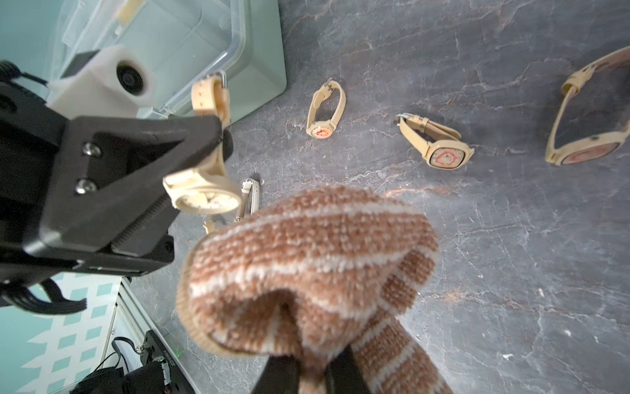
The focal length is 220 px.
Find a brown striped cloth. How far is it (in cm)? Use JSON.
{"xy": [300, 282], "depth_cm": 6.0}
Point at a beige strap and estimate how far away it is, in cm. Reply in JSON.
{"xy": [320, 96], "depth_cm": 31.4}
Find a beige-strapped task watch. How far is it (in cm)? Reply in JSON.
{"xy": [320, 129], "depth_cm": 29.2}
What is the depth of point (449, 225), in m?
0.226
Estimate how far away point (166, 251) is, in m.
0.149
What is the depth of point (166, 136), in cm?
11.7
